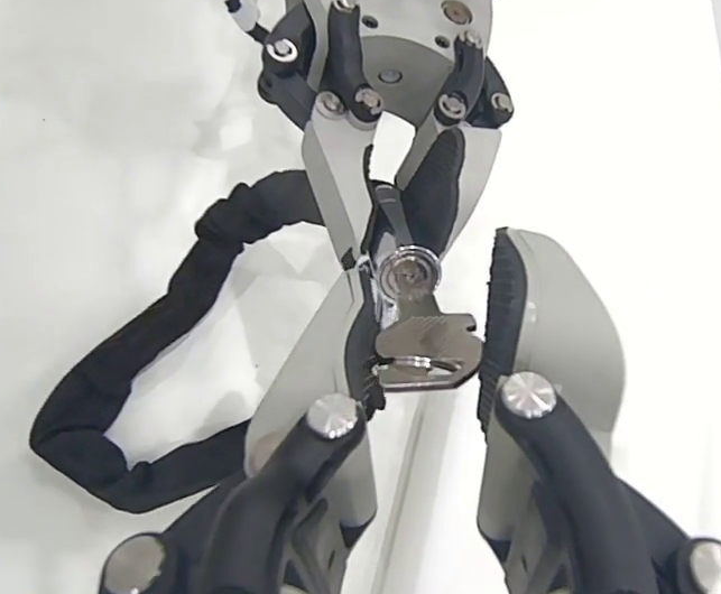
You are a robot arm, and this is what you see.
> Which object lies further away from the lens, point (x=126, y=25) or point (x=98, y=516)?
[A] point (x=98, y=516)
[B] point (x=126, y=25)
[B] point (x=126, y=25)
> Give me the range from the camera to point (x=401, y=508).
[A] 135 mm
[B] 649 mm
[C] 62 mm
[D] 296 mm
[D] 296 mm
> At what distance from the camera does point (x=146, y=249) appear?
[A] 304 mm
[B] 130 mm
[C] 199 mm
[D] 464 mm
[A] 304 mm
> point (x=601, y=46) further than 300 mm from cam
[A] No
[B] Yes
[B] Yes
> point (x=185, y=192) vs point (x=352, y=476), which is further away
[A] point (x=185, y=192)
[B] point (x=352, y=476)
[A] point (x=185, y=192)
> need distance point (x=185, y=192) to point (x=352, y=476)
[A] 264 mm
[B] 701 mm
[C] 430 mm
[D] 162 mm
[A] 264 mm
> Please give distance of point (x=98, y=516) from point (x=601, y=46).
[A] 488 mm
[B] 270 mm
[A] 488 mm
